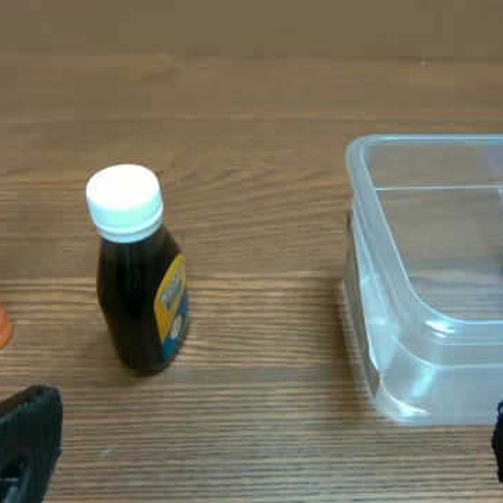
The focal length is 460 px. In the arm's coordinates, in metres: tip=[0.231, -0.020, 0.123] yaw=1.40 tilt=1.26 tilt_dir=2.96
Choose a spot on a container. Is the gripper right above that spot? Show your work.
Container: pixel (460, 347)
Spot straight below the gripper: below the image
Offset right in the image ≈ 0.076 m
Offset up in the image ≈ 0.058 m
Image right, in the arm's axes = (cos(yaw), sin(yaw)) = (cos(1.40), sin(1.40)) = (0.170, 0.985)
Image up, in the arm's axes = (-sin(yaw), cos(yaw)) = (-0.985, 0.170)
Move = offset right × image right + offset up × image up = 0.076 × (0.170, 0.985) + 0.058 × (-0.985, 0.170) = (-0.044, 0.085) m
Target = tip + move = (0.231, -0.020) + (-0.044, 0.085) = (0.187, 0.065) m
Distance to move = √((-0.044)² + 0.085²) = 0.096 m
Lined up (within 0.02 m)? 0.096 ≥ 0.02, so no
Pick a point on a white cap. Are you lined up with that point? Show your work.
White cap: pixel (122, 187)
Spot straight below the gripper: below the image
Offset right in the image ≈ -0.062 m
Offset up in the image ≈ 0.106 m
Image right, in the arm's axes = (cos(yaw), sin(yaw)) = (cos(1.40), sin(1.40)) = (0.170, 0.985)
Image up, in the arm's axes = (-sin(yaw), cos(yaw)) = (-0.985, 0.170)
Move = offset right × image right + offset up × image up = -0.062 × (0.170, 0.985) + 0.106 × (-0.985, 0.170) = (-0.115, -0.043) m
Target = tip + move = (0.231, -0.020) + (-0.115, -0.043) = (0.116, -0.063) m
Distance to move = √((-0.115)² + (-0.043)²) = 0.123 m
Lined up (within 0.02 m)? 0.123 ≥ 0.02, so no
